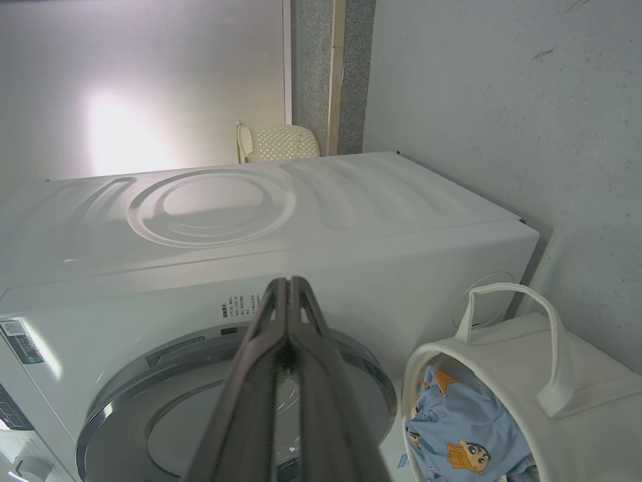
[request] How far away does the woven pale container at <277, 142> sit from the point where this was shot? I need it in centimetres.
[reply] 101.4 centimetres.
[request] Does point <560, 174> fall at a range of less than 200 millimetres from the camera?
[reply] No.
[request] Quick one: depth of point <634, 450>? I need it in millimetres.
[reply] 333 millimetres.
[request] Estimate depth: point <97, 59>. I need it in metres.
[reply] 0.970 metres.
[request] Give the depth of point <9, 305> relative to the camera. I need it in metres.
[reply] 0.308 metres.
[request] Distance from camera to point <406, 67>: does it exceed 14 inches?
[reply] Yes.
